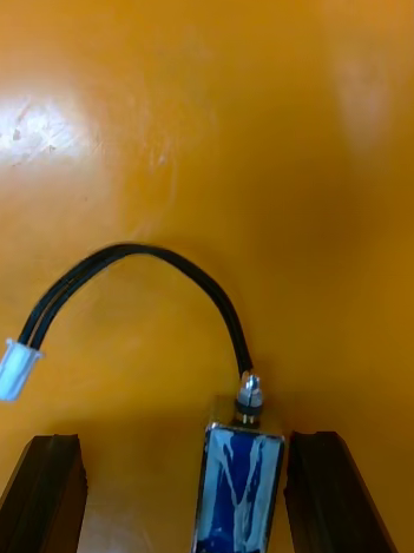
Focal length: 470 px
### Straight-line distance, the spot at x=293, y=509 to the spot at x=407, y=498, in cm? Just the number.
4

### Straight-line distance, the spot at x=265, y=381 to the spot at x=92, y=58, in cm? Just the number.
8

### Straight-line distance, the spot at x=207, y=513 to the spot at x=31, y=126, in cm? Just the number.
9

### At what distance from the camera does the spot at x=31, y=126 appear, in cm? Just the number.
9

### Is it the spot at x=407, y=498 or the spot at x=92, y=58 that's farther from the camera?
spot at x=407, y=498

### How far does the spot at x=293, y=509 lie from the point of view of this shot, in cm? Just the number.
10

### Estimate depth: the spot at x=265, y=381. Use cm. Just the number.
11

